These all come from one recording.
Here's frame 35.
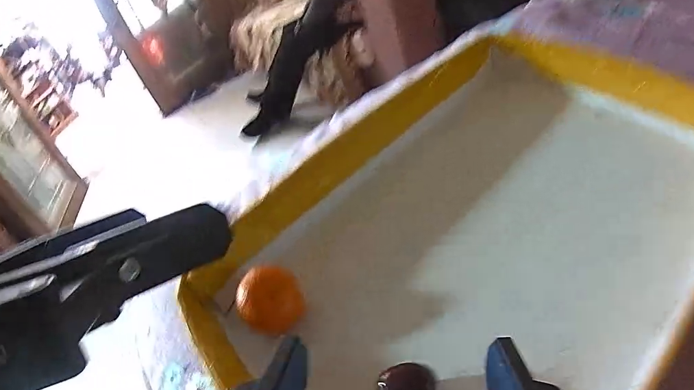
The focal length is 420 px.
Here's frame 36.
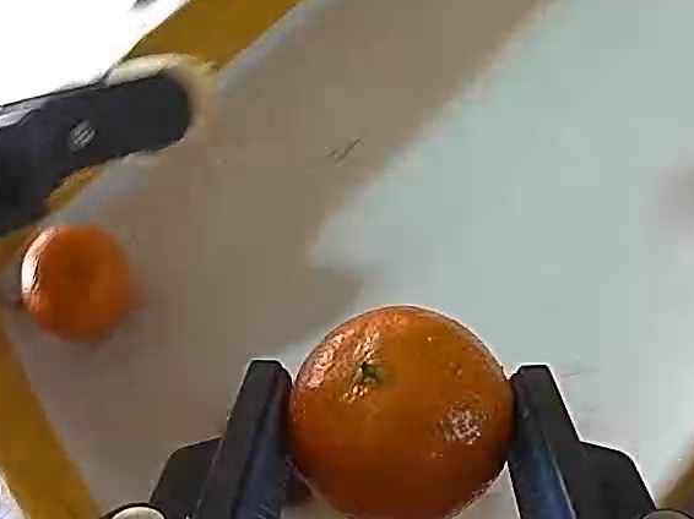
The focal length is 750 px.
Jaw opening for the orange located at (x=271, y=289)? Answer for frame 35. ~3.9 centimeters
